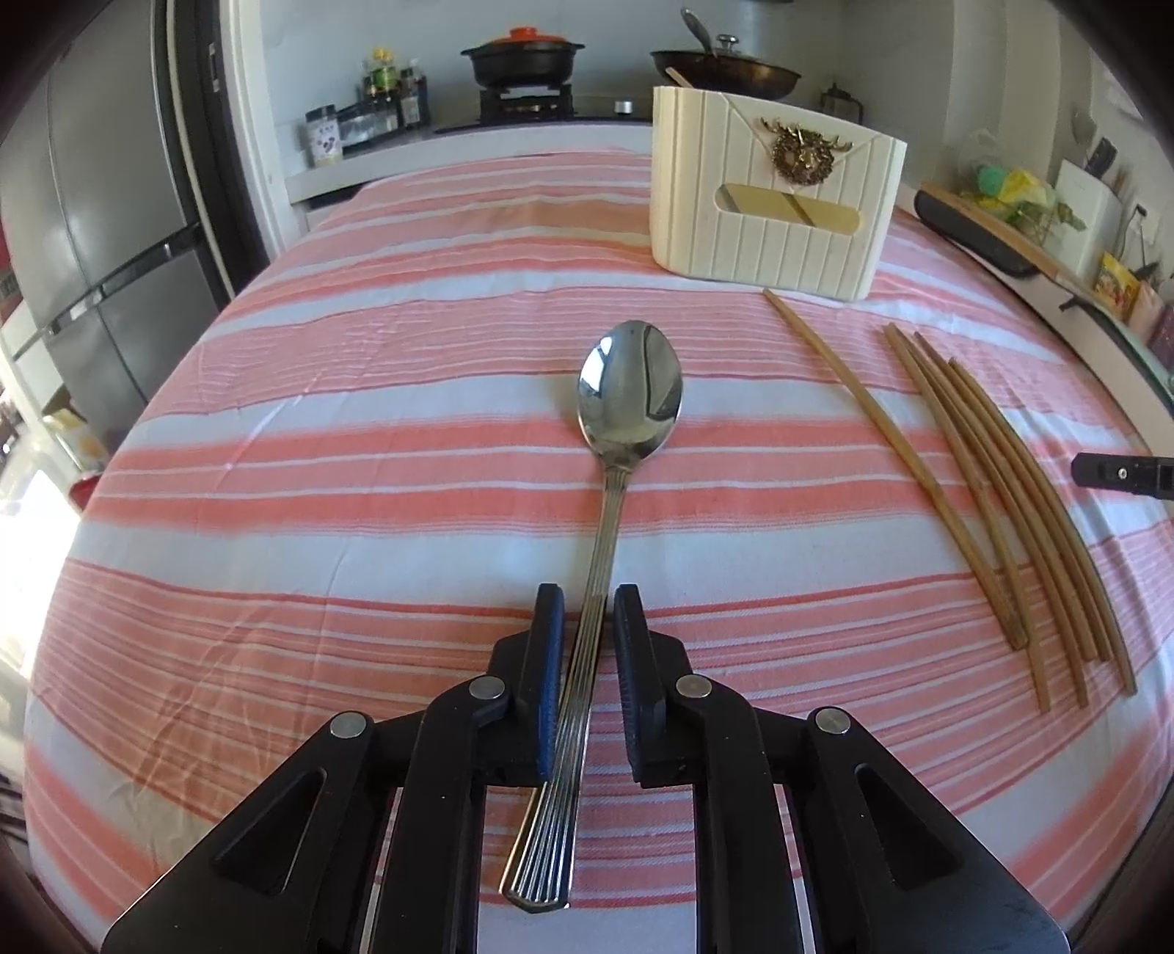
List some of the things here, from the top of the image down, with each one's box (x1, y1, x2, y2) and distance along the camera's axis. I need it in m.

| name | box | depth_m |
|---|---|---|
| gas stove | [435, 84, 647, 134] | 0.644 |
| cream tissue box | [650, 87, 906, 300] | 0.211 |
| silver metal spoon | [501, 321, 683, 913] | 0.163 |

